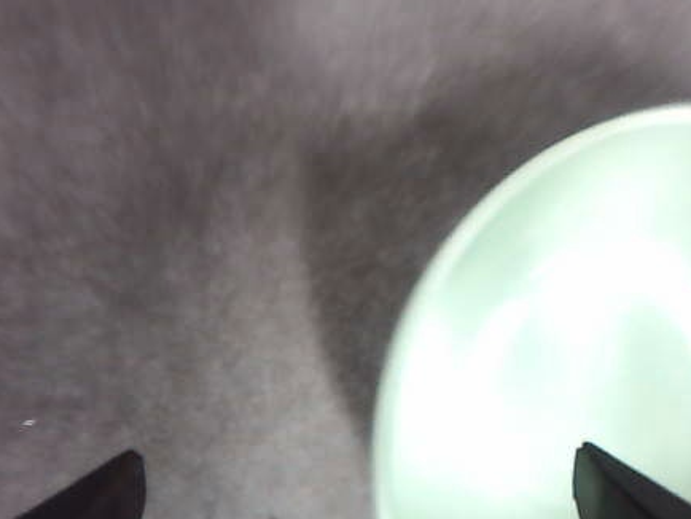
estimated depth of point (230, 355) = 7 inches
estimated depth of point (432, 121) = 8 inches
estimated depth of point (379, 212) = 7 inches
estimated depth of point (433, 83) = 8 inches
